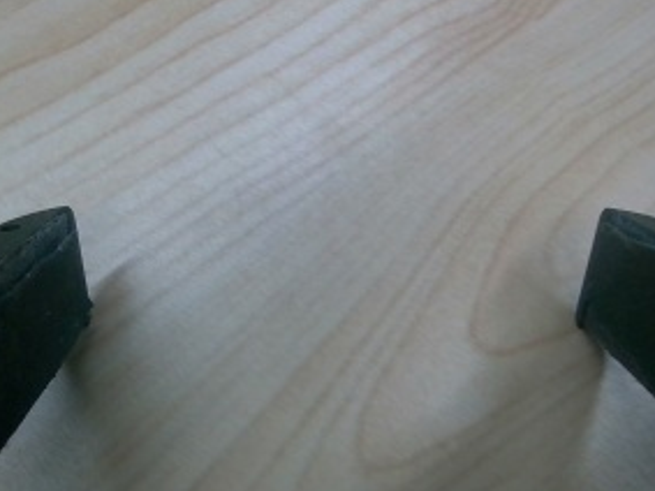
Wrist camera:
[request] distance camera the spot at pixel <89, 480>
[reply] 83 mm
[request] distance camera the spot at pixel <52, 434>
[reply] 85 mm
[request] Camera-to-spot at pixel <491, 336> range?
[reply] 98 mm
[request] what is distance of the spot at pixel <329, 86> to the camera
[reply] 115 mm
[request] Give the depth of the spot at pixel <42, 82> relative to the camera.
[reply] 109 mm
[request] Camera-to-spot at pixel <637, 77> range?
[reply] 124 mm
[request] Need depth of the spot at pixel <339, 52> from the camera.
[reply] 119 mm
